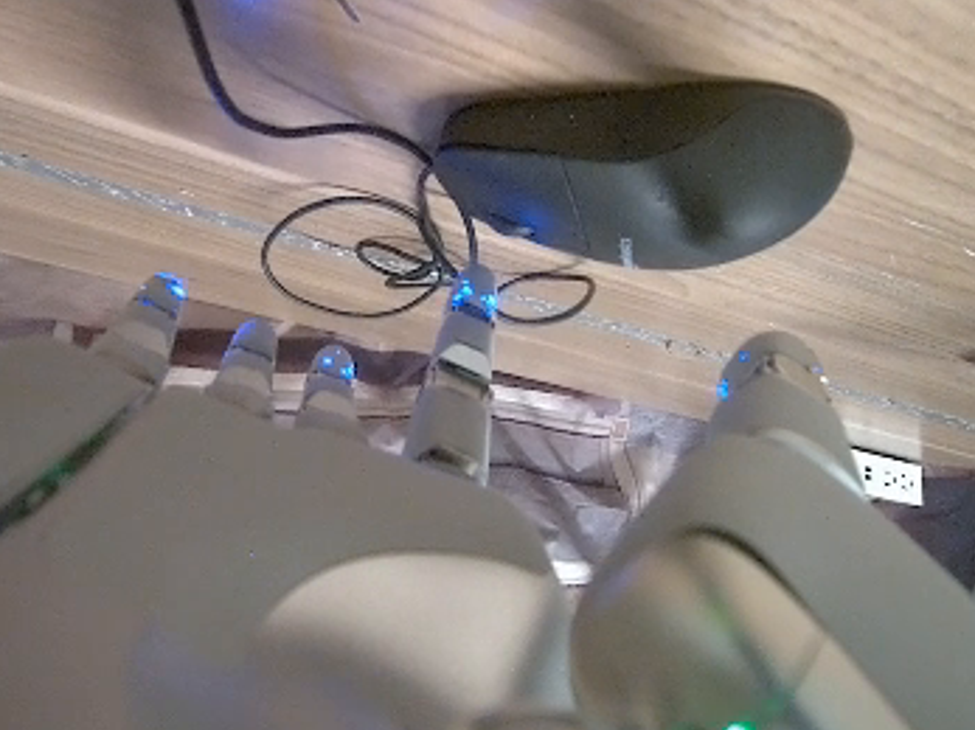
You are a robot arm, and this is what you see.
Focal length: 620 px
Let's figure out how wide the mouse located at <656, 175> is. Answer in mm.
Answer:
49 millimetres
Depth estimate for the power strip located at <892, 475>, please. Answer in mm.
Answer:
740 millimetres
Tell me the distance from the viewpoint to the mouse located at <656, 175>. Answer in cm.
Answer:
15.4 centimetres
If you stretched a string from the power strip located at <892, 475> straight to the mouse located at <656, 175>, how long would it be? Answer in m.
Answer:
0.818 metres
